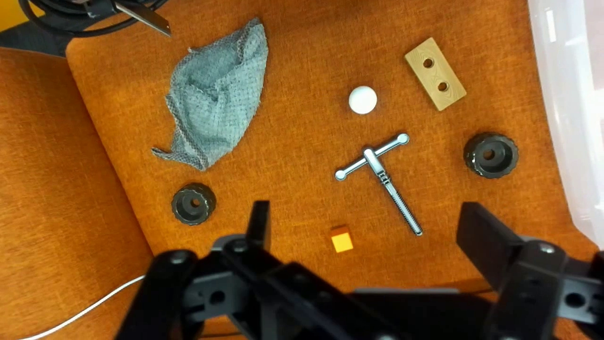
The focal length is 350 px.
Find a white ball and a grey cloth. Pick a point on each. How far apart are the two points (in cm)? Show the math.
White ball: at (363, 99), depth ≈ 43.5 cm
Grey cloth: at (216, 94), depth ≈ 46.5 cm
Gap across the image ≈ 19.2 cm
Depth gap = 46.5 - 43.5 = 3.0 cm
Distance = sqrt(gap across the image^2 + depth gap^2) = sqrt(19.2^2 + 3.0^2) = 19.4 cm
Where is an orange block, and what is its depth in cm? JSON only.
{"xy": [341, 240], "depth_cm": 49.6}
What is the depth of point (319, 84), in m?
0.463
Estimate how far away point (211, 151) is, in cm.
47.1
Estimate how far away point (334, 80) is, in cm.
46.0
